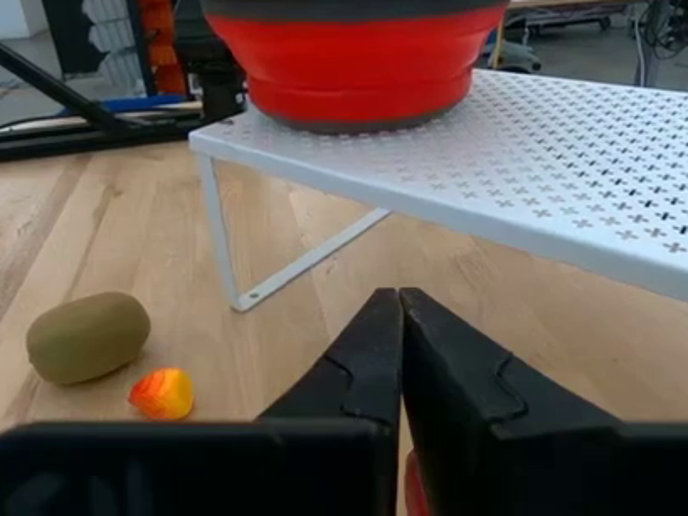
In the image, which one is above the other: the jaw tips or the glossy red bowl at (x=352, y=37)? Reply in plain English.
The glossy red bowl at (x=352, y=37) appears above the jaw tips in the image.
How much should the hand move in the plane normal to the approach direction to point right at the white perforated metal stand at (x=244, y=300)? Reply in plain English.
Aligning the claw with the white perforated metal stand at (x=244, y=300) in gripper coordinates takes 8.3 cm to the left and 14.2 cm down.
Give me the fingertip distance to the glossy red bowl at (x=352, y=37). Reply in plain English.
Distance from the claw tips to the glossy red bowl at (x=352, y=37) is estimated at 17.2 cm.
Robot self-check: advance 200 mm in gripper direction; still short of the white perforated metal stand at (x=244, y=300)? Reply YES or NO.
YES
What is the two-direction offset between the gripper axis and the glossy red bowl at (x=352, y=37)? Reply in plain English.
In the gripper's frame, pointing the fingers straight at the glossy red bowl at (x=352, y=37) calls for a shift of 0.6 cm to the left and 4.5 cm up.
